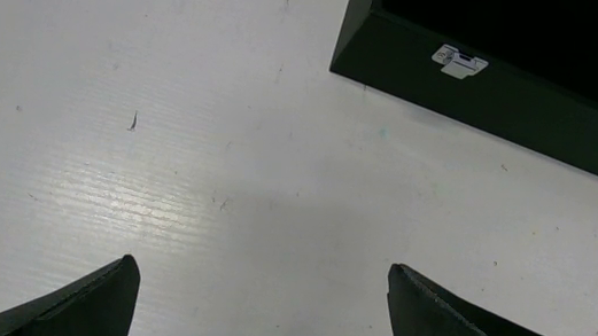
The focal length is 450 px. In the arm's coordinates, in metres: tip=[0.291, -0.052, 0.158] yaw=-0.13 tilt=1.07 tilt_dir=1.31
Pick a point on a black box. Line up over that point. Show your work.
Black box: pixel (514, 38)
Spot straight below the gripper: (217, 284)
Offset right in the image ~ 0.198 m
Offset up in the image ~ 0.174 m
Image right, in the arm's axes = (cos(yaw), sin(yaw)) = (cos(-0.13), sin(-0.13)) = (0.992, -0.130)
Image up, in the arm's axes = (-sin(yaw), cos(yaw)) = (0.130, 0.992)
Move = offset right * image right + offset up * image up = 0.198 * (0.992, -0.130) + 0.174 * (0.130, 0.992) = (0.219, 0.147) m
Goal = tip + move = (0.291, -0.052) + (0.219, 0.147) = (0.510, 0.095) m
Length of the move = sqrt(0.219**2 + 0.147**2) = 0.264 m
Lined up before moving (within 0.02 m)? 0.264 >= 0.02, so no
